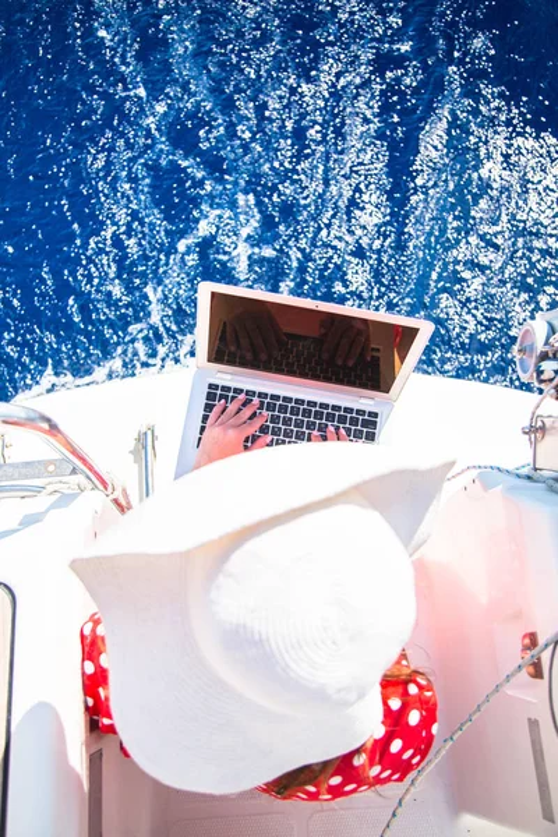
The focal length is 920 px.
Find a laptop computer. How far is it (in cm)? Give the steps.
Position in the image: (299, 363)
Edge pixels: (195, 360), (416, 363)
Span in the image = √((416 - 195)² + (363 - 360)²) = 221 px
Real span ≈ 35.3 cm
Distance = focal length · real span / span in the image = 920 · 35.3 / 221 = 147.0 cm
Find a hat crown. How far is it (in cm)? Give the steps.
Position in the image: (306, 608)
Edge pixels: (211, 664), (403, 550)
Span in the image = √((403 - 211)² + (664 - 550)²) = 223 px
Real span ≈ 19.7 cm
Distance = focal length · real span / span in the image = 920 · 19.7 / 223 = 81.3 cm
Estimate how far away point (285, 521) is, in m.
0.828
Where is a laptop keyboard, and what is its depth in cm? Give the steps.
Position in the image: (295, 416)
Edge pixels: (205, 403), (377, 427)
Span in the image = √((377 - 205)² + (427 - 403)²) = 174 px
Real span ≈ 28.6 cm
Distance = focal length · real span / span in the image = 920 · 28.6 / 174 = 151.2 cm
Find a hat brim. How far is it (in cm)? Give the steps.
Position in the image: (159, 622)
Edge pixels: (145, 770), (313, 447)
Span in the image = √((313 - 145)² + (770 - 447)²) = 364 px
Real span ≈ 35.2 cm
Distance = focal length · real span / span in the image = 920 · 35.2 / 364 = 89.0 cm
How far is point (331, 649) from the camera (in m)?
0.806
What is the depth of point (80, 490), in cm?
130.5
